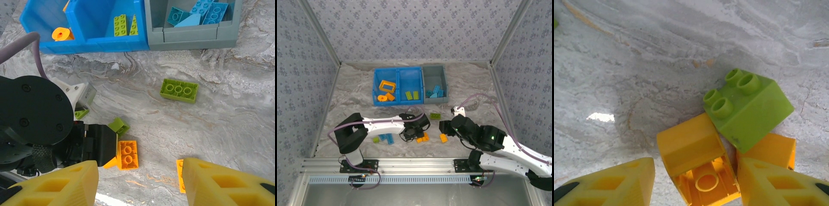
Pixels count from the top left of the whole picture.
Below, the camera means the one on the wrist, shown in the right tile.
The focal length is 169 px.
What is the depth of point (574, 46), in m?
0.079
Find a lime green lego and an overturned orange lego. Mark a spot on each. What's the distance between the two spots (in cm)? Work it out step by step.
Lime green lego: at (749, 109), depth: about 7.1 cm
Overturned orange lego: at (698, 161), depth: about 8.6 cm
Difference across the image: about 3.4 cm
Depth difference = 8.6 - 7.1 = 1.5 cm
Straight-line distance = sqrt(difference across the image^2 + depth difference^2) = sqrt(3.4^2 + 1.5^2) = 3.7 cm
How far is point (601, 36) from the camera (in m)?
0.079
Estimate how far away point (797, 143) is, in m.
0.125
